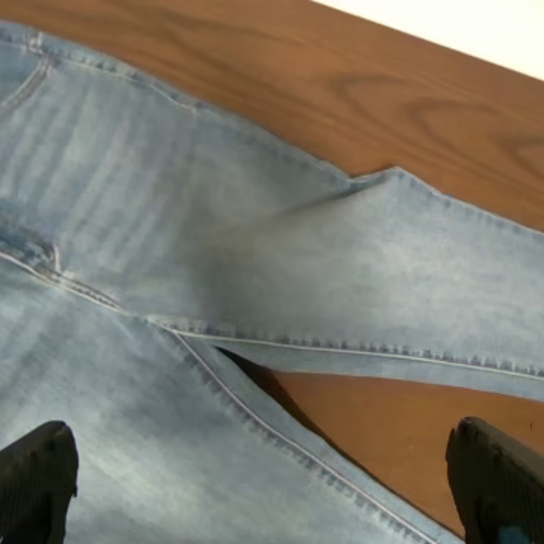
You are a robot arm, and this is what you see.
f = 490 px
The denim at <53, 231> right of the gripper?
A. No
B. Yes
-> A
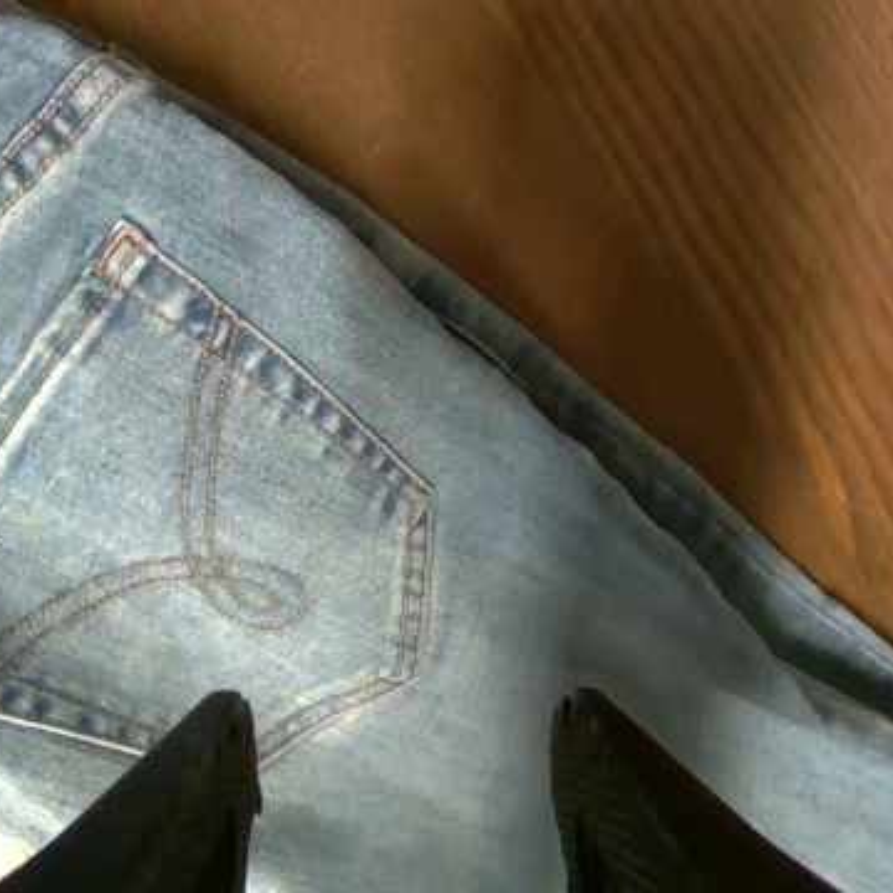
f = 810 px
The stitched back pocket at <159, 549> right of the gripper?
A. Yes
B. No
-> B
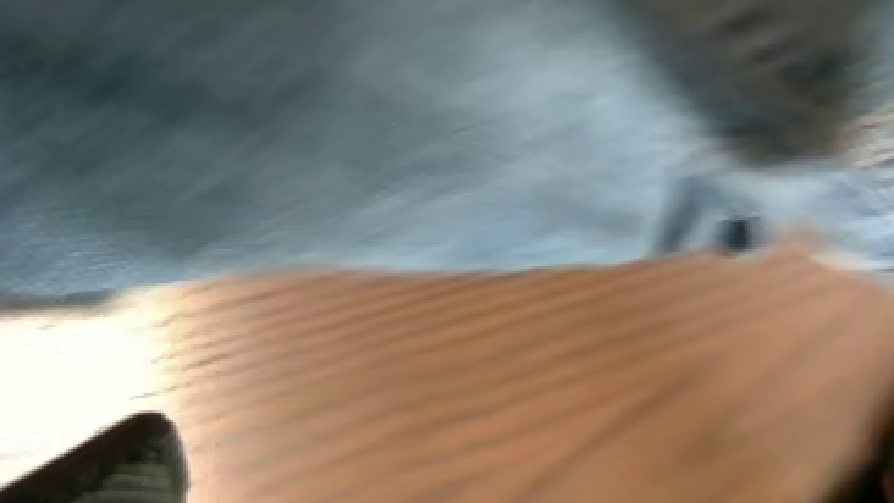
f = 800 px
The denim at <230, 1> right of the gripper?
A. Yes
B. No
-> B
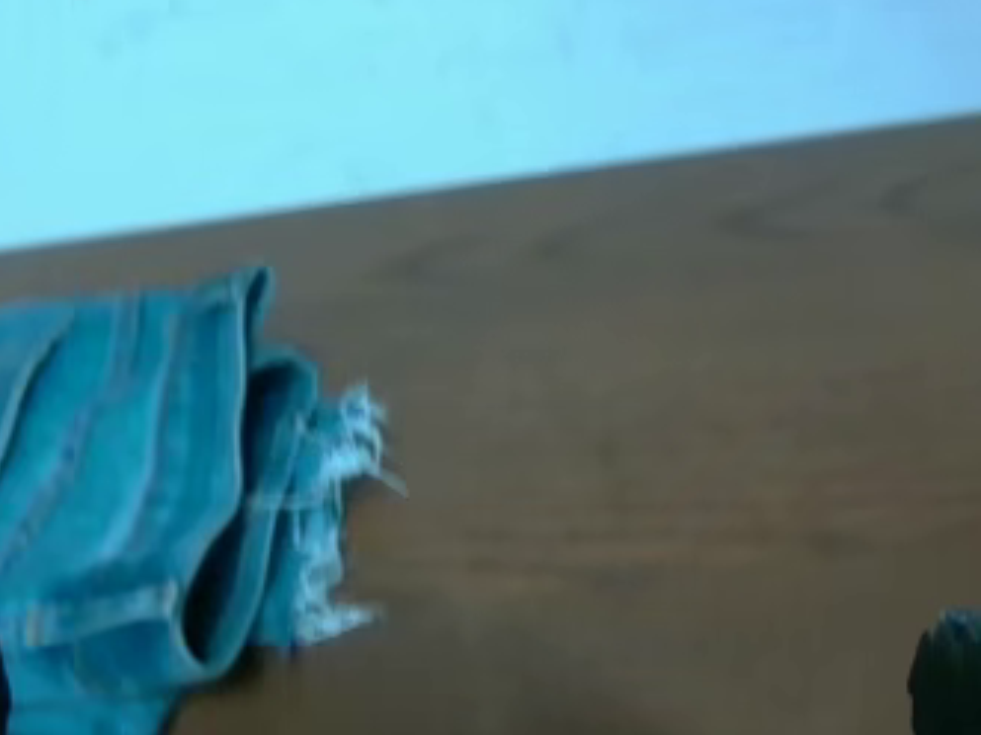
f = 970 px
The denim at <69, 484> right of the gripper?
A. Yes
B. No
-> B
